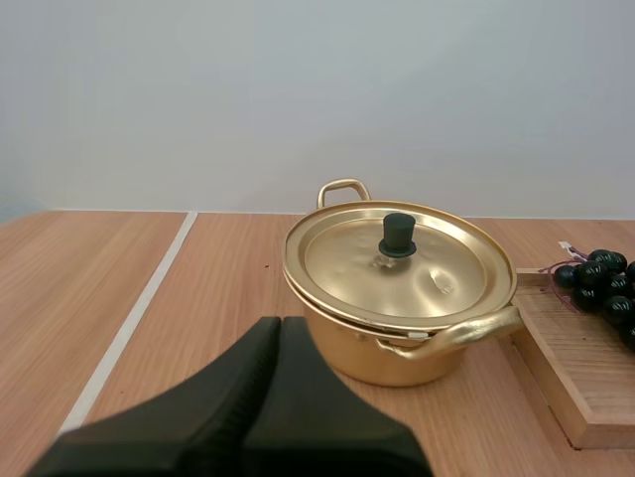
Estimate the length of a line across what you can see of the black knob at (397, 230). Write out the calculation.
Physical size: about 3.4 cm
Opposite edges: (397, 213), (397, 258)
Size in pixels = 258 - 213 = 45 px
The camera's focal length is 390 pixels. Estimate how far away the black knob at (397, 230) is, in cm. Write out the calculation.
Distance = focal length * physical size / size in pixels = 390 * 3.4 / 45 = 29.5 cm
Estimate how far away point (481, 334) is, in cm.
20.0
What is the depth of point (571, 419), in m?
0.239
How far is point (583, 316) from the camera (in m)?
0.328
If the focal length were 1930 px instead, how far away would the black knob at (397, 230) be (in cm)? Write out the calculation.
Distance = focal length * physical size / size in pixels = 1930 * 3.4 / 45 = 145.8 cm
